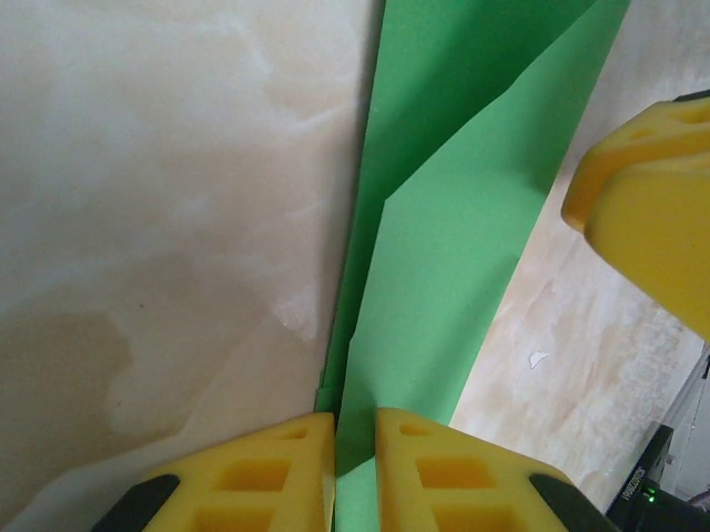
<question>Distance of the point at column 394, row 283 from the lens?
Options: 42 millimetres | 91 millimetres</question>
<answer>91 millimetres</answer>
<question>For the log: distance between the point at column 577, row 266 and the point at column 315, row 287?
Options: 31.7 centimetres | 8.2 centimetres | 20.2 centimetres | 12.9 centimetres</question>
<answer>12.9 centimetres</answer>
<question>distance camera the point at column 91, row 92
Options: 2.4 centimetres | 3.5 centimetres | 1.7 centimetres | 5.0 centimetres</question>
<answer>5.0 centimetres</answer>
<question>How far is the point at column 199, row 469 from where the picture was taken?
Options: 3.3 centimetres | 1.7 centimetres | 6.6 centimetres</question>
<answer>6.6 centimetres</answer>
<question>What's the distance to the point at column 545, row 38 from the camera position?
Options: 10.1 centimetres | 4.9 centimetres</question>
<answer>10.1 centimetres</answer>
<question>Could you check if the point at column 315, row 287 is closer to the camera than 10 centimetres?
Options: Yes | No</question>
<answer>Yes</answer>
